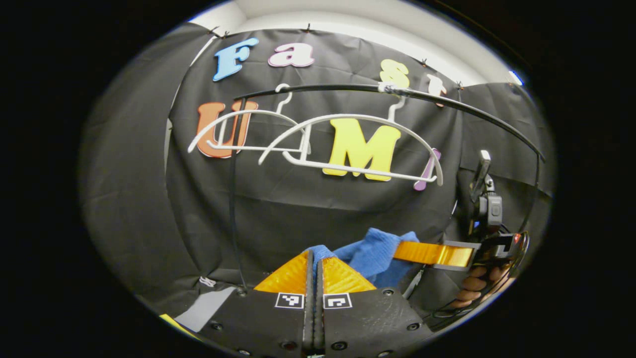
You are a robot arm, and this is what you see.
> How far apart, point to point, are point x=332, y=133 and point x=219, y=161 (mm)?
approx 509 millimeters
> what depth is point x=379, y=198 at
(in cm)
67.8 centimeters.
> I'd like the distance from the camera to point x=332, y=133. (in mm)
Estimated at 621 millimeters.
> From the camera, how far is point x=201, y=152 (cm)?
Approximately 57.9 centimeters.
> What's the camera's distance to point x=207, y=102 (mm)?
About 521 millimeters.
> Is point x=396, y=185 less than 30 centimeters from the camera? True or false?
False.
